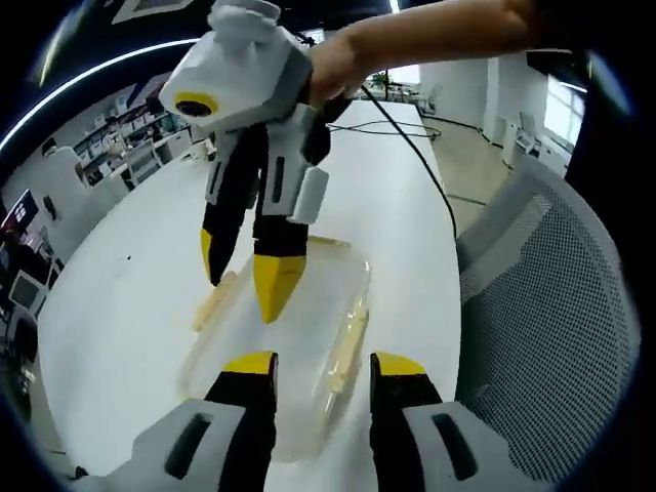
Prompt: Please tell me the depth of point 419,283 as seen from the camera. [cm] A rough figure will do. Write numbers in words.
Response: Twenty-four centimetres

Prompt: How much farther from the camera is point 241,244 than point 270,299? [cm] A rough figure will do. Write numbers in words.
Response: Nineteen centimetres

Prompt: Compare the depth of point 370,281 and point 466,111; which is closer to the camera?
Response: Point 370,281

Prompt: What distance separates point 252,327 from the camera? [cm] A rough figure will do. Write numbers in words.
Response: Twenty-two centimetres

